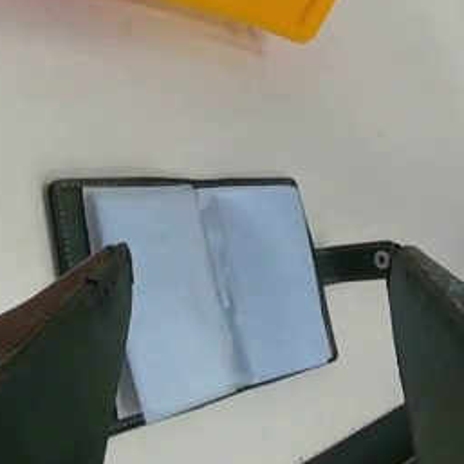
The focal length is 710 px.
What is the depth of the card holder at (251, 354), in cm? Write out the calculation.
Real size ≈ 9.8 cm
Edges: (203, 182), (265, 384)
Apparent size = sqrt((265 - 203)^2 + (384 - 182)^2) = 211 px
Depth = focal length * real size / apparent size = 710 * 9.8 / 211 = 33.0 cm
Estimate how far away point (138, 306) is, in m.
0.28
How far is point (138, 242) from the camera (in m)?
0.29
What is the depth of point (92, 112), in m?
0.31
